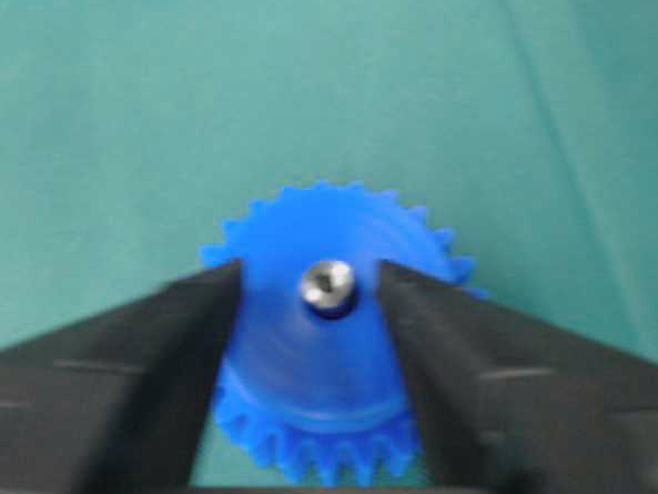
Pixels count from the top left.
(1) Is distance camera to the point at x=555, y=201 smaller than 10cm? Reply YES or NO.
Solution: NO
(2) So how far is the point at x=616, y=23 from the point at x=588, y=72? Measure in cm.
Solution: ~2.5cm
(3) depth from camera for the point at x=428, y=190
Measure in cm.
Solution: It's about 23.2cm away.
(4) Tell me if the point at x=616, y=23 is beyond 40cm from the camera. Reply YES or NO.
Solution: NO
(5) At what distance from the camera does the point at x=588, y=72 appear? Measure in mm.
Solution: 250mm, roughly.
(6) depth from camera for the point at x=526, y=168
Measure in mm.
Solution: Somewhere near 235mm.
